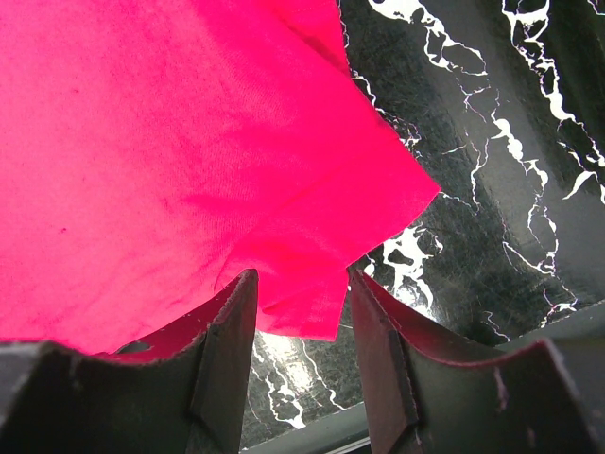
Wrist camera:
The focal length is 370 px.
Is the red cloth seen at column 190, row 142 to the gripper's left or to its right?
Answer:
From what I can see, left.
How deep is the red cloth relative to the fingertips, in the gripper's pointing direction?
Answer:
I'd say 128 mm.
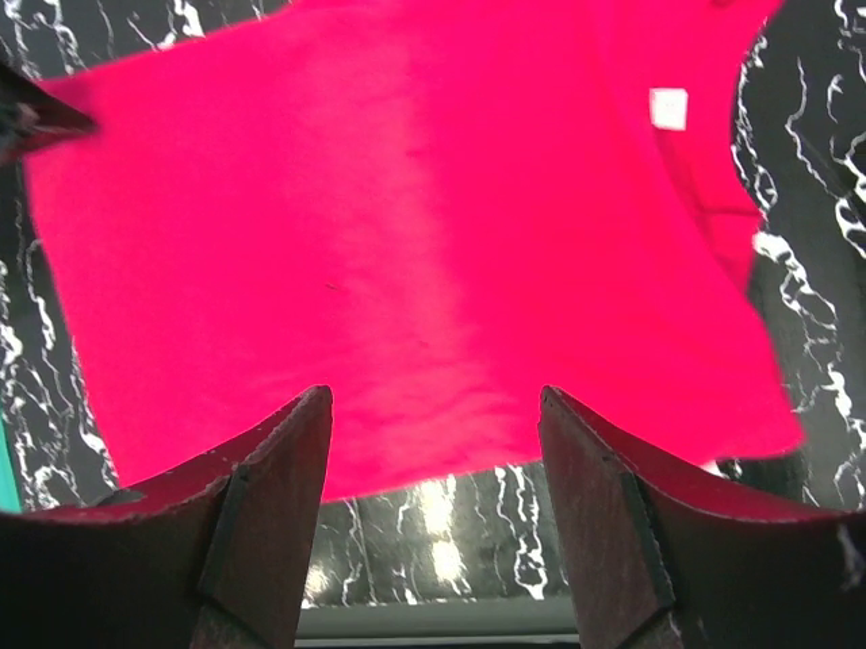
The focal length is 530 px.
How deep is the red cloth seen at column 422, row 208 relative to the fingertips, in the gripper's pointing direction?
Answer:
I'd say 252 mm.
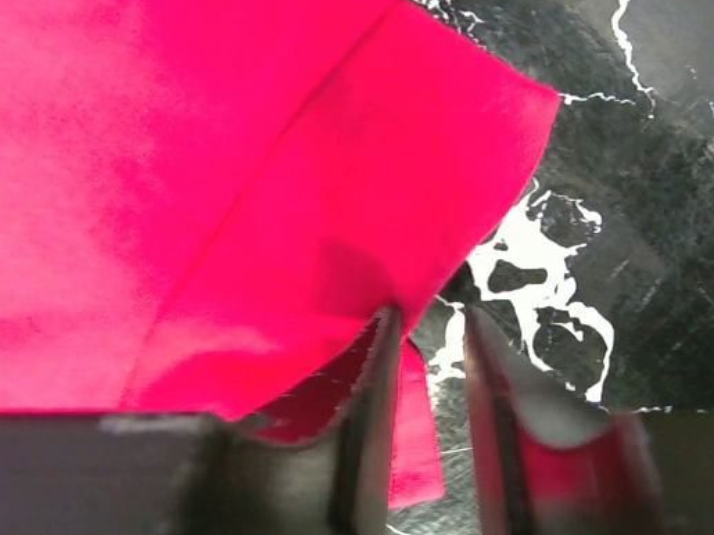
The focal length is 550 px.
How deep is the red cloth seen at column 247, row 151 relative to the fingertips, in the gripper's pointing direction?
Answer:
I'd say 20 mm.
